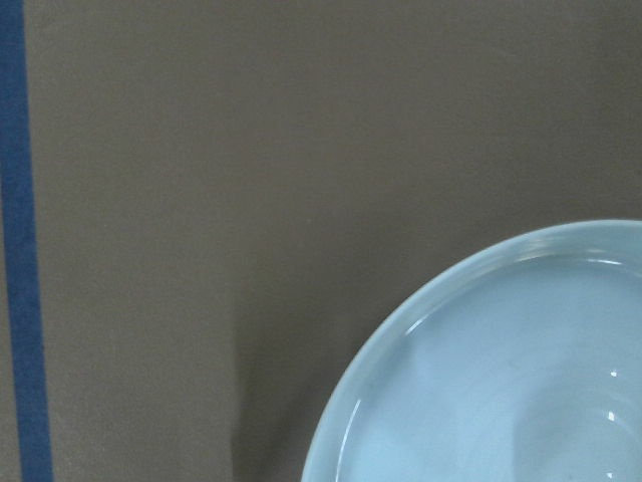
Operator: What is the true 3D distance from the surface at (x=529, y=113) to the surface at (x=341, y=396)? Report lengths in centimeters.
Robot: about 11.2 cm
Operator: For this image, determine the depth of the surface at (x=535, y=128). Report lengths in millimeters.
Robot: about 156 mm
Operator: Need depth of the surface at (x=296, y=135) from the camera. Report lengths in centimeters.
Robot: about 15.2 cm
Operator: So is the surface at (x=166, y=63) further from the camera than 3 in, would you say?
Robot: yes
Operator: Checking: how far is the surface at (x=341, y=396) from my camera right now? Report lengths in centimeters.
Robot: about 15.6 cm
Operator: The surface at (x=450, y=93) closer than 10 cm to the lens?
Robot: no
